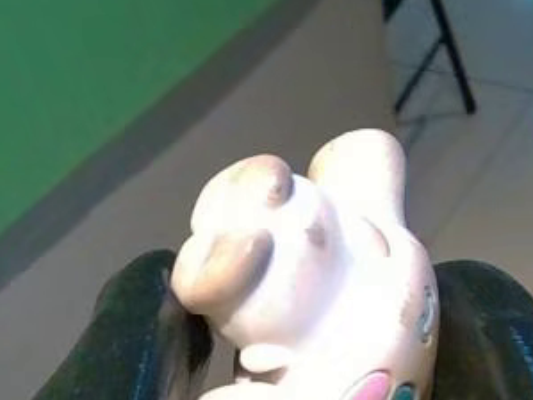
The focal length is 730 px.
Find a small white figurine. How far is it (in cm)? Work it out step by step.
Location: (311, 318)
Endpoints: (211, 325), (438, 298)
Size in pixels = sqrt((438 - 211)^2 + (325 - 298)^2) = 229 px
Physical size: about 2.7 cm
Depth = focal length * physical size / size in pixels = 730 * 2.7 / 229 = 8.6 cm
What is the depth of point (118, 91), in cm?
56.1
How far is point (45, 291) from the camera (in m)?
0.575
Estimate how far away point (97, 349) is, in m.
0.075
